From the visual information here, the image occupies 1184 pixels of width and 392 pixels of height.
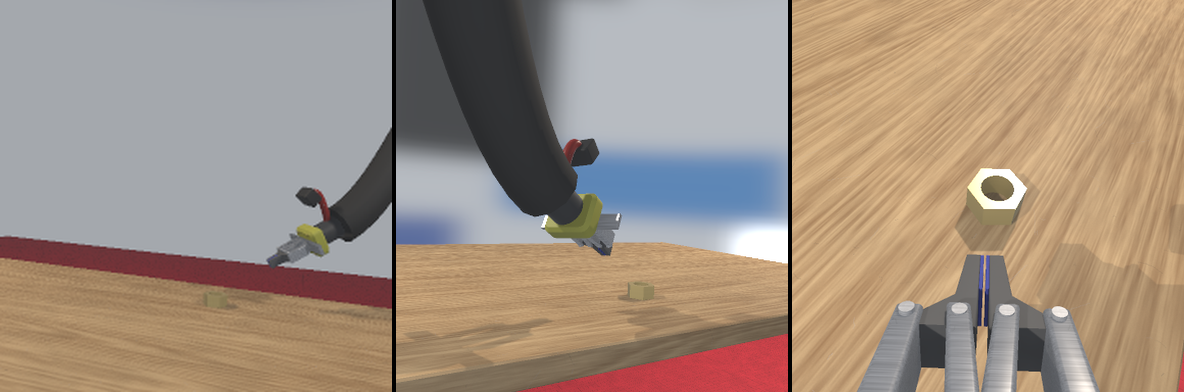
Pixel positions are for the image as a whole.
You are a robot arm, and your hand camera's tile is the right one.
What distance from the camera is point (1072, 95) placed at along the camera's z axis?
358 mm

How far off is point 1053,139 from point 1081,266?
0.439 ft

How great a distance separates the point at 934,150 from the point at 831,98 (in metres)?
0.12

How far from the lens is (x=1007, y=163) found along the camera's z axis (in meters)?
0.28

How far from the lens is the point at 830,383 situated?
0.542ft

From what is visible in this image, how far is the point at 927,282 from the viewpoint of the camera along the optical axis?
20.4 centimetres

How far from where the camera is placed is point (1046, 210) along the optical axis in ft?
0.82

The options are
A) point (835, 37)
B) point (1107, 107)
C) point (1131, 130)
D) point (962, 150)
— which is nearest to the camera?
point (962, 150)

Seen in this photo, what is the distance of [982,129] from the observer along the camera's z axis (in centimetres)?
30.5

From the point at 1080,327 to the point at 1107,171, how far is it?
0.14 m

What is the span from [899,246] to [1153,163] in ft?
0.79

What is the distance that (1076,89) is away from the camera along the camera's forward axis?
36.7 centimetres

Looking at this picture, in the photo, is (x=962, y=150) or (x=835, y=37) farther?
(x=835, y=37)

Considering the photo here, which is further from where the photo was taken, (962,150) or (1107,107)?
(1107,107)

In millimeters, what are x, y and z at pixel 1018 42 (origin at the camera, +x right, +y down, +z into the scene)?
(41, -206, 425)

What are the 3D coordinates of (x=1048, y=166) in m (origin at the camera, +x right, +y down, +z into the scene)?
(0.053, -0.026, 0.282)

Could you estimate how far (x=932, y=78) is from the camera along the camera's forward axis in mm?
351
